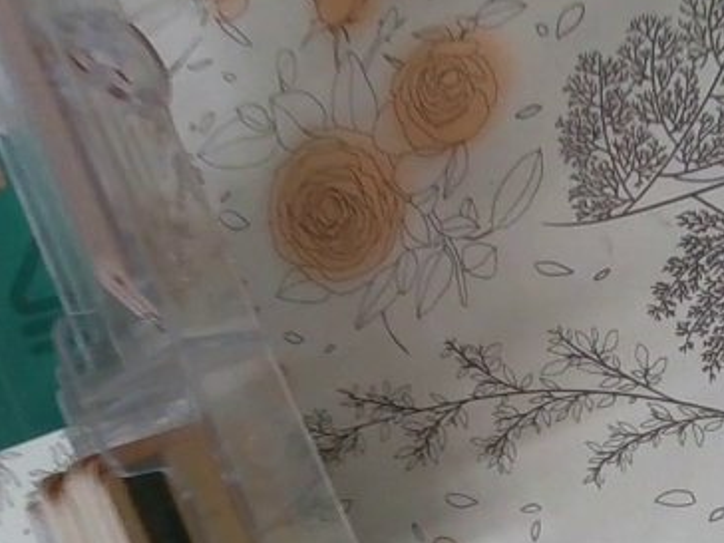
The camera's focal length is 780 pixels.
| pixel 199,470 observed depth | 12.7 cm |
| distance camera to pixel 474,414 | 19.3 cm |
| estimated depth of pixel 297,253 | 21.1 cm |
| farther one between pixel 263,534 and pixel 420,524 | pixel 420,524 |
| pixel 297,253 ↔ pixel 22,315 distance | 7.5 cm |
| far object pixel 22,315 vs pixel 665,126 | pixel 22,315 |
